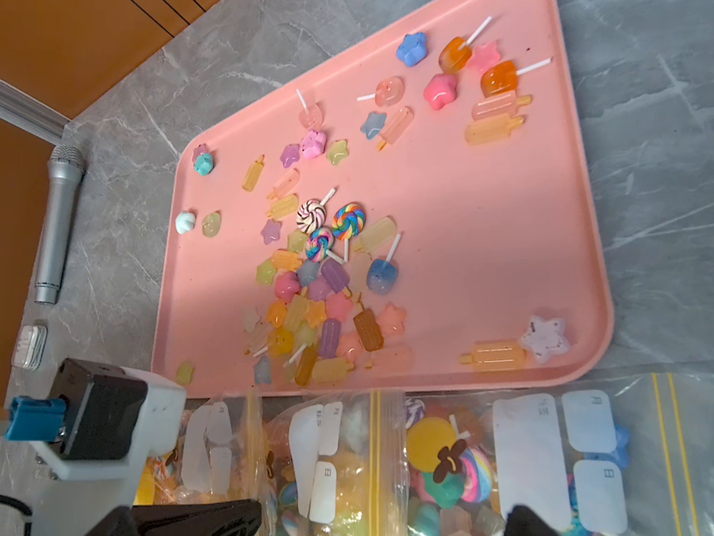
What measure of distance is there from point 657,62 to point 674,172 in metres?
0.063

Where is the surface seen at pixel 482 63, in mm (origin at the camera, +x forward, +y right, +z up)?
(299, 84, 129)

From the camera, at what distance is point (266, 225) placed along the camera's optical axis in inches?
14.57

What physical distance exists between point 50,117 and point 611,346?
935mm

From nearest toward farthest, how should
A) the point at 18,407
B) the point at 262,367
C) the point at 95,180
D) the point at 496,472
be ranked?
the point at 18,407 < the point at 496,472 < the point at 262,367 < the point at 95,180

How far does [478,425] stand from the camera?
8.65 inches

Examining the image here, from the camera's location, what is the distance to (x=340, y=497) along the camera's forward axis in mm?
210

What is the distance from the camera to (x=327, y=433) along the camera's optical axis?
0.228 m

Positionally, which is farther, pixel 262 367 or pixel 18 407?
pixel 262 367

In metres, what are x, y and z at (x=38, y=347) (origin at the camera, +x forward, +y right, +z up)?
(0.549, -0.457, -0.106)

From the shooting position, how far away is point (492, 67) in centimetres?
29.3

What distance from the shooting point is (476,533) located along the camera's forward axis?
0.663 ft

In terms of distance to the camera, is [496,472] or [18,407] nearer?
[18,407]

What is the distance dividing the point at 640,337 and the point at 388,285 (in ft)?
0.458

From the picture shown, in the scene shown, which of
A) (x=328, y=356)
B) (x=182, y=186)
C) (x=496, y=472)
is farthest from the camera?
(x=182, y=186)

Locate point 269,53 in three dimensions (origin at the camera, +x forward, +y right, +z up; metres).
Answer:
(0.452, -0.096, 0.214)

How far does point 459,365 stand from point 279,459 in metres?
0.125

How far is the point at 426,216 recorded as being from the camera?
29.3 cm

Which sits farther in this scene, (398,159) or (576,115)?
(398,159)

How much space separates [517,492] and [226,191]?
1.155ft

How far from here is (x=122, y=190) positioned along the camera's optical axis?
1.803ft

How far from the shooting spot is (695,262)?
21.5cm

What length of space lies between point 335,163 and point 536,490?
0.838 feet
